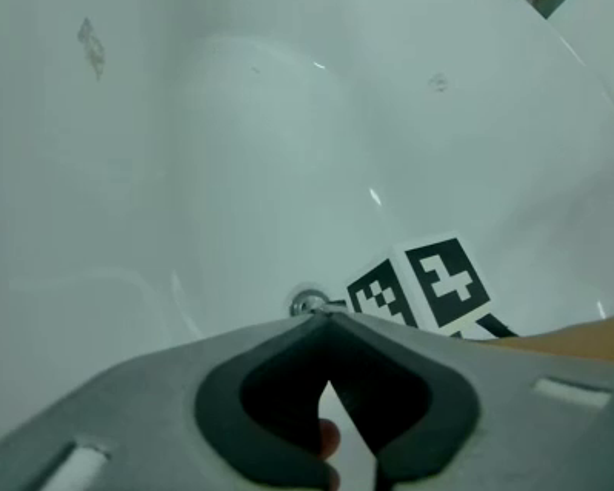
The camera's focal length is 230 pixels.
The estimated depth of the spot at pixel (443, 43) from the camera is 28.2 cm.
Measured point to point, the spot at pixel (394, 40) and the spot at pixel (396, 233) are 42.9 cm apart.
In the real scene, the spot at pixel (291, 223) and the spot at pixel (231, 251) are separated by 11.0 cm, point to point.
